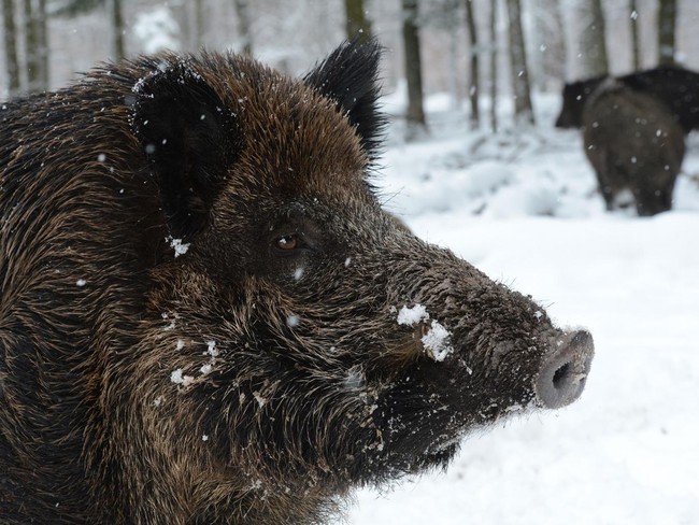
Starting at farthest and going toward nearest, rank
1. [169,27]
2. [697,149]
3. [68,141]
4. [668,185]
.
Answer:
[169,27] → [697,149] → [668,185] → [68,141]

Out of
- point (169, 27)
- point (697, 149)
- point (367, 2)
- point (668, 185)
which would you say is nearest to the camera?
point (668, 185)

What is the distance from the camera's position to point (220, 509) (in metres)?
2.92

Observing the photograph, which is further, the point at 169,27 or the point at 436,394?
the point at 169,27

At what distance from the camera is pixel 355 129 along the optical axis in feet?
10.9

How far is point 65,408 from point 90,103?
116 cm

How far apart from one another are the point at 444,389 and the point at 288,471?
2.22 ft

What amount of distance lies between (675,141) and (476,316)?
1326 cm

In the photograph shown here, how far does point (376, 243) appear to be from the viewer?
2795mm

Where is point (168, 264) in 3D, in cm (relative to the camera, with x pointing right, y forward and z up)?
(-65, 279, -1)

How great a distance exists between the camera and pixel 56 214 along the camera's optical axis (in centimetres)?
280

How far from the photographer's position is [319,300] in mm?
2752

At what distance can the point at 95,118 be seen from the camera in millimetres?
2926

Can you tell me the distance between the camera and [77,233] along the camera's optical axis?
2.75 m

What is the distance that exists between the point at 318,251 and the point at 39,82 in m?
17.8

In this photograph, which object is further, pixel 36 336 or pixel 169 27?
pixel 169 27

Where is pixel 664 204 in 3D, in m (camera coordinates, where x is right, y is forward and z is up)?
(5.55, 13.71, 1.01)

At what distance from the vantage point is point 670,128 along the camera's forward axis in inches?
557

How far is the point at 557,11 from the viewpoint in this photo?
39062mm

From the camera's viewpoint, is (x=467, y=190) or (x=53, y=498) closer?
(x=53, y=498)

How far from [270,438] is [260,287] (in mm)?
525

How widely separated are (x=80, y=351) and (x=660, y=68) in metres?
15.9

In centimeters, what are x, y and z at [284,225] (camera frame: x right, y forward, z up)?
(-23, 280, 13)
